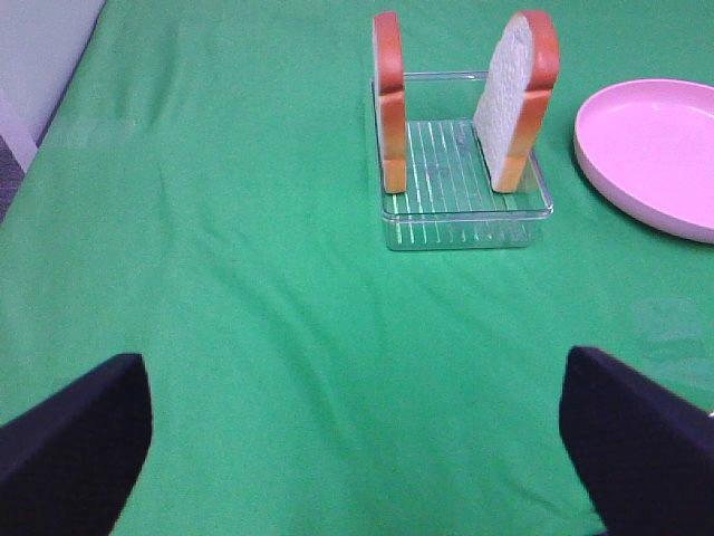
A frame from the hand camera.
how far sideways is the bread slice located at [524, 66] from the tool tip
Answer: 13.5 cm right
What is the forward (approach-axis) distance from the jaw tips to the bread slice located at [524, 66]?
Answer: roughly 34.1 cm
